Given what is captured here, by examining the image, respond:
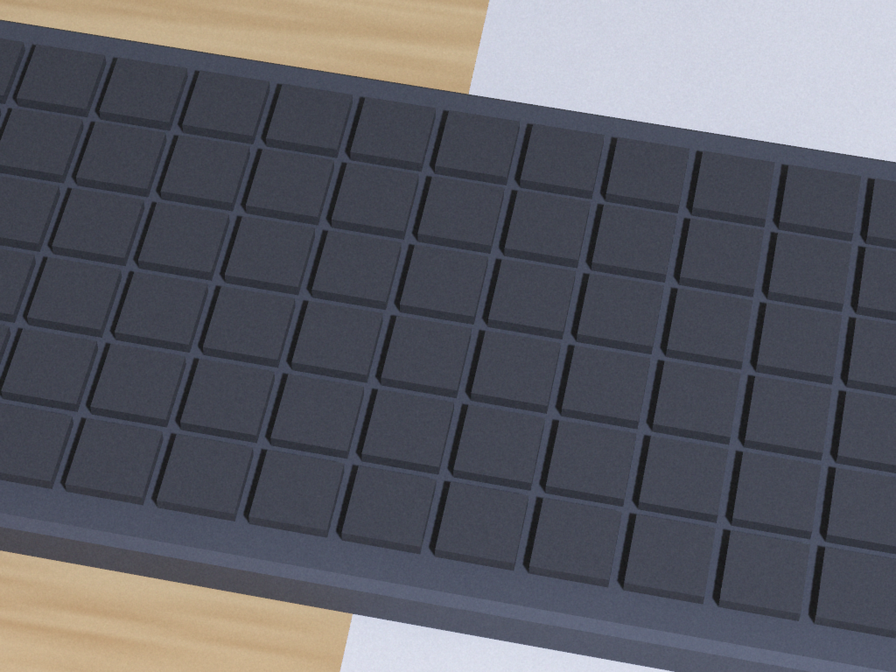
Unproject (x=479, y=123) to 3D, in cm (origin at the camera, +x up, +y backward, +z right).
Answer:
(4.7, -59.5, 0.7)

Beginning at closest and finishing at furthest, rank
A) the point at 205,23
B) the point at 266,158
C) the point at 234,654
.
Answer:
the point at 234,654 < the point at 266,158 < the point at 205,23

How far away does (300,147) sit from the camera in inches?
23.31

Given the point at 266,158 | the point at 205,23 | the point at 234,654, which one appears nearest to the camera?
the point at 234,654

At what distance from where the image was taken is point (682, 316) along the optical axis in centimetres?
56.6

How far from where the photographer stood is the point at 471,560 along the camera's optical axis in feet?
1.751

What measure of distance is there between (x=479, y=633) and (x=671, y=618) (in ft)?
0.128

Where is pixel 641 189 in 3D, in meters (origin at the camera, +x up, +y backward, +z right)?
(0.032, -0.585, 0.042)

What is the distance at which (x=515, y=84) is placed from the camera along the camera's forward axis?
2.048ft

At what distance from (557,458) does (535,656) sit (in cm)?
4.0

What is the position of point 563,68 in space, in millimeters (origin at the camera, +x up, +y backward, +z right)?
(62, -627, 27)

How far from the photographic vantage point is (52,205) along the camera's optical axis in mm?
581

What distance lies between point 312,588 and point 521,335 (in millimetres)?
73

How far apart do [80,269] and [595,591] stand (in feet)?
0.431

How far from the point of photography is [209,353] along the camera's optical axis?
1.843 feet

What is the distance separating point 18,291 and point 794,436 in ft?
0.543

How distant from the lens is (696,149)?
23.44 inches

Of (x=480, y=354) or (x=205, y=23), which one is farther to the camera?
(x=205, y=23)

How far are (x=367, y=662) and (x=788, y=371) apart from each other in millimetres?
107

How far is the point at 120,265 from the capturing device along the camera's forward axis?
22.65 inches

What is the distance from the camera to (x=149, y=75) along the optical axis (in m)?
0.602

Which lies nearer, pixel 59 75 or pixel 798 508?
pixel 798 508
